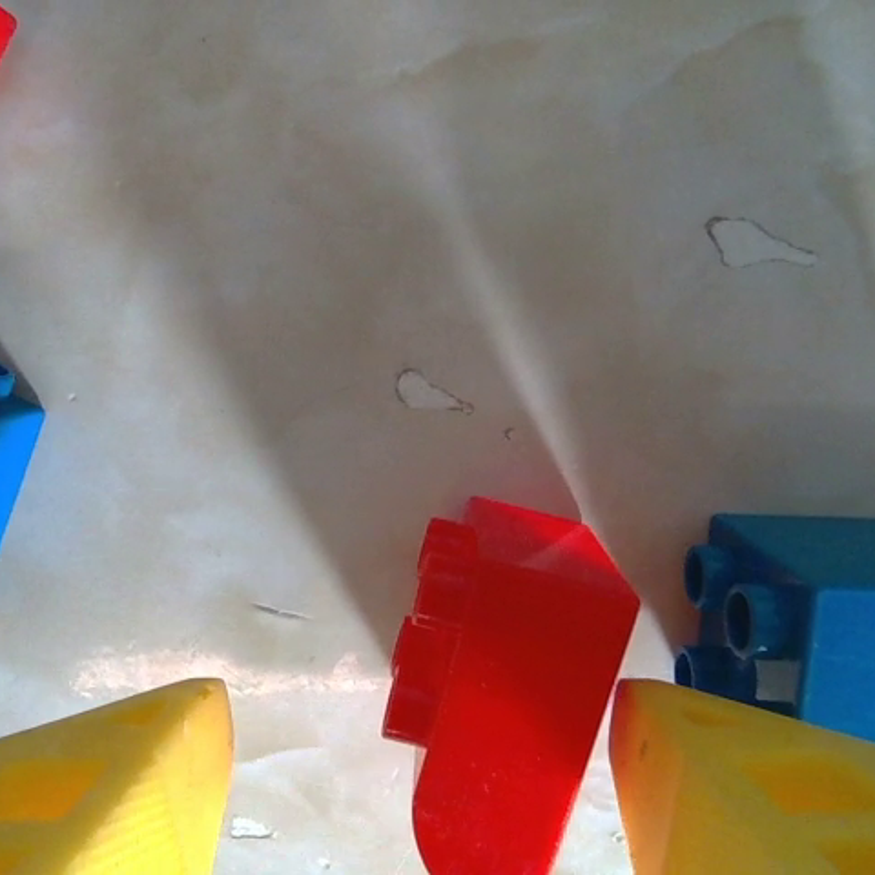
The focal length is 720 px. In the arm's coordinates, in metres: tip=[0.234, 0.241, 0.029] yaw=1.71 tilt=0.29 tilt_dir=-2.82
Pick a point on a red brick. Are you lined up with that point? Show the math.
Red brick: pixel (509, 730)
Going straight down, the gripper lands at: (422, 716)
Error right in the picture ≈ 0.010 m
Error up in the picture ≈ 0.003 m
Picture right, in the arm's axes = (cos(yaw), sin(yaw)) = (cos(1.71), sin(1.71)) = (-0.139, 0.990)
Picture up, in the arm's axes = (-sin(yaw), cos(yaw)) = (-0.990, -0.139)
Move = error right · picture right + error up · picture up = 0.010 · (-0.139, 0.990) + 0.003 · (-0.990, -0.139) = (-0.004, 0.009) m
Goal = tip + move = (0.234, 0.241) + (-0.004, 0.009) = (0.230, 0.250) m
Distance to move = √((-0.004)² + 0.009²) = 0.010 m
Lined up (within 0.02 m)? 0.010 < 0.02, so yes
